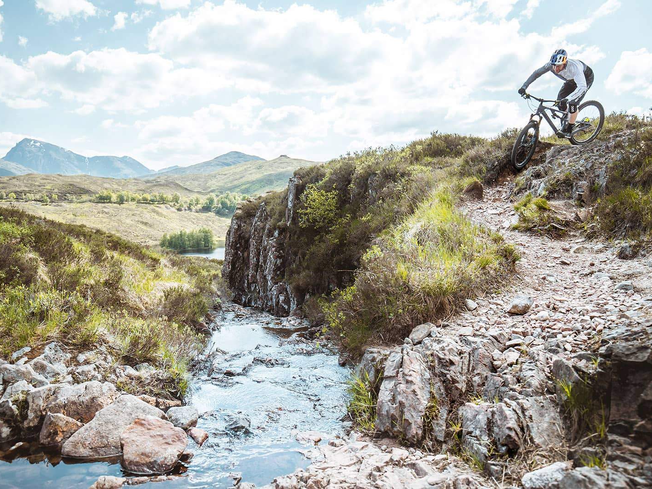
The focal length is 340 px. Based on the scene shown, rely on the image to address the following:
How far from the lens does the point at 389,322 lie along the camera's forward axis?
19.7 feet

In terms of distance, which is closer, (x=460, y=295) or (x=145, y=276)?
(x=460, y=295)

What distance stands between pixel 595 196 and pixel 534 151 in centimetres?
377

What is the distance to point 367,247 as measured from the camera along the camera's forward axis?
37.0 ft

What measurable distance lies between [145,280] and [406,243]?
9.68m

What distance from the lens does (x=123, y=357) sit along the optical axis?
6464 millimetres

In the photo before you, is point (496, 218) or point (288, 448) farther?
point (496, 218)

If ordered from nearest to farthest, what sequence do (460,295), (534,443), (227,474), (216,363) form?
(534,443) → (227,474) → (460,295) → (216,363)

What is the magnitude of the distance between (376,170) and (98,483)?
13562mm

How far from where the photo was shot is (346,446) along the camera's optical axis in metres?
4.25

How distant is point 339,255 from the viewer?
1321 centimetres

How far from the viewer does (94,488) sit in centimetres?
349

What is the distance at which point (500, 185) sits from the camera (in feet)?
39.9

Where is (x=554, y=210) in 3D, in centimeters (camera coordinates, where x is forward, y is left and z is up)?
(868, -578, 86)

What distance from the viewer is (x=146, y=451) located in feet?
13.4

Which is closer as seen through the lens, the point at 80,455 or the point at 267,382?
the point at 80,455

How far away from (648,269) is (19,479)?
8.54m

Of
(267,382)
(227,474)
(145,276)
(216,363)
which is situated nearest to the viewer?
(227,474)

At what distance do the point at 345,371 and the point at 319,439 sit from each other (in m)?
2.50

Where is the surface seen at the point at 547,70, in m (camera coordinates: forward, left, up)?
(9.90, -6.38, 5.00)

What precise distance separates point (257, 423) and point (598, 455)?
4202mm

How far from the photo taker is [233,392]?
255 inches

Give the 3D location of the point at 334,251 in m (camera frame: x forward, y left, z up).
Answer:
(14.12, -0.34, -0.28)
